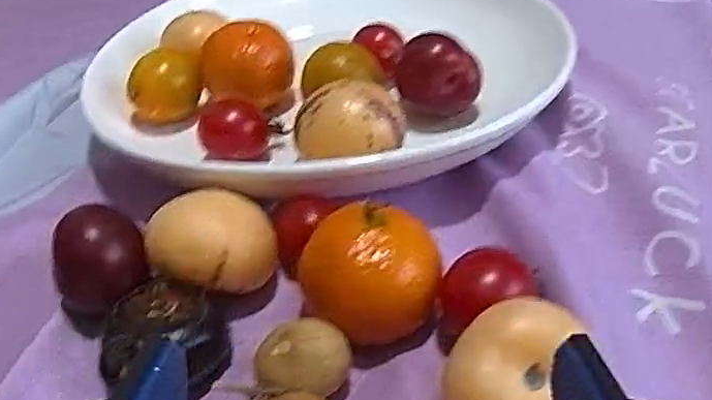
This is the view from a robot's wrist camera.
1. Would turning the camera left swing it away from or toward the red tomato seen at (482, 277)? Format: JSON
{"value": "away from"}
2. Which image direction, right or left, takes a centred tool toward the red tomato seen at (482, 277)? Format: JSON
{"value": "right"}
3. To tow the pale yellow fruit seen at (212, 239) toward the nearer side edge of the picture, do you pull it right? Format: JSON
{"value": "no"}
